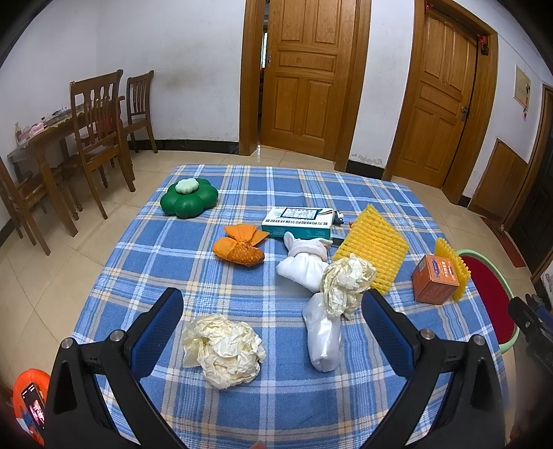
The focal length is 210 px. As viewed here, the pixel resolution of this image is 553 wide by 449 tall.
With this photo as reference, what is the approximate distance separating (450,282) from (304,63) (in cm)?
200.6

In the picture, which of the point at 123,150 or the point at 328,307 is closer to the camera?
the point at 328,307

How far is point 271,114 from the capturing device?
1.89m

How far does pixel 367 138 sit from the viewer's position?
154.4 cm

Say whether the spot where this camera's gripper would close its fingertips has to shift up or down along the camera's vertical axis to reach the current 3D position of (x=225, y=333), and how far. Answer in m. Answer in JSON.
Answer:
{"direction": "down", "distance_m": 0.042}

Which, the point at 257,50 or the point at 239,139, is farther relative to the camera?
the point at 239,139

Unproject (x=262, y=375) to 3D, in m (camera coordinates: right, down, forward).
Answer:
(-0.010, 0.128, 0.152)

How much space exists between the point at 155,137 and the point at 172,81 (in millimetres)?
679

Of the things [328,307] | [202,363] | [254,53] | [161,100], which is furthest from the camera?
[161,100]

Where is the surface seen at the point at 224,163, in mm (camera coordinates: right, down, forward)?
(-435, -565, 1755)

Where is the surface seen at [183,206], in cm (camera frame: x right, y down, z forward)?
(-13.5, -3.3, 29.4)

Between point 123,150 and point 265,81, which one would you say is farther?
point 265,81

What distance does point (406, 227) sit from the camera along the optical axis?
32.2 cm

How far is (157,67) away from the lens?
1391 mm

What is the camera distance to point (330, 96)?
1.57m

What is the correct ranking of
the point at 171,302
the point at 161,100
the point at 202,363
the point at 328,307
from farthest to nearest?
the point at 161,100
the point at 328,307
the point at 202,363
the point at 171,302

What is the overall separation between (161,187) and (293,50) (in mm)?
1886

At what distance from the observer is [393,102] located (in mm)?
1279

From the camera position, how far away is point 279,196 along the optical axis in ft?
1.21

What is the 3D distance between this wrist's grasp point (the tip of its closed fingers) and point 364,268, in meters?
0.09

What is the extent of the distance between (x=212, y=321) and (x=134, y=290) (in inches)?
4.92

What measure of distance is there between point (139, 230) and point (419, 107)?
220.3 centimetres

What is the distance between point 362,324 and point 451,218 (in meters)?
1.95

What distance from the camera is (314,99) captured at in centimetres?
165.5

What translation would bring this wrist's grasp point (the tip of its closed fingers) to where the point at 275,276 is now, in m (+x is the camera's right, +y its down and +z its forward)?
(0.002, 0.020, 0.107)

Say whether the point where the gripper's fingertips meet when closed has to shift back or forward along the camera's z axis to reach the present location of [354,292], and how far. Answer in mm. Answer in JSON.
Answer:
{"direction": "forward", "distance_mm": 42}

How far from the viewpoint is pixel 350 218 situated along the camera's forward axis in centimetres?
33.3
